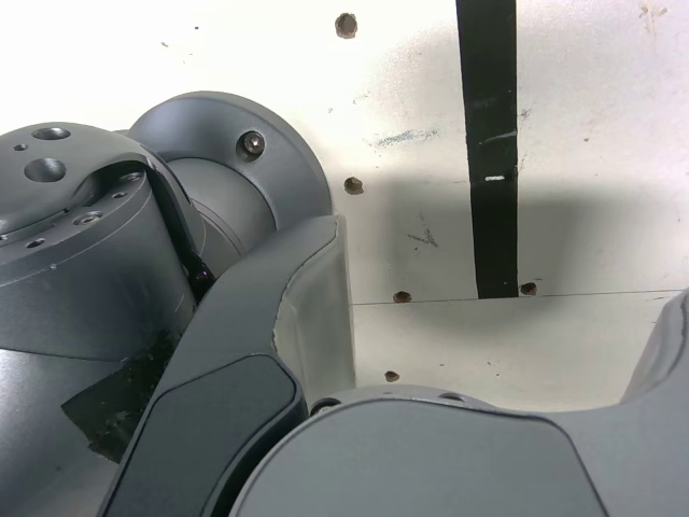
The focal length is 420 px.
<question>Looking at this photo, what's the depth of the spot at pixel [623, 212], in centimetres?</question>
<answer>Estimated at 18.2 cm.</answer>
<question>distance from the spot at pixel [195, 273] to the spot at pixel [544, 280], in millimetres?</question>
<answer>I'd say 167 mm.</answer>
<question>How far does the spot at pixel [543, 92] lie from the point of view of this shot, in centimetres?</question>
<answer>Approximately 16.0 cm.</answer>
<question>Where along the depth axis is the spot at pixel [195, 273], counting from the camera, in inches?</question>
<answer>5.1 in or so.</answer>
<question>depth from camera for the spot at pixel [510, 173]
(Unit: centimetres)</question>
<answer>It's 18.1 cm away.</answer>
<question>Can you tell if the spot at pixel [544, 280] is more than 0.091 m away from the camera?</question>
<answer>Yes</answer>
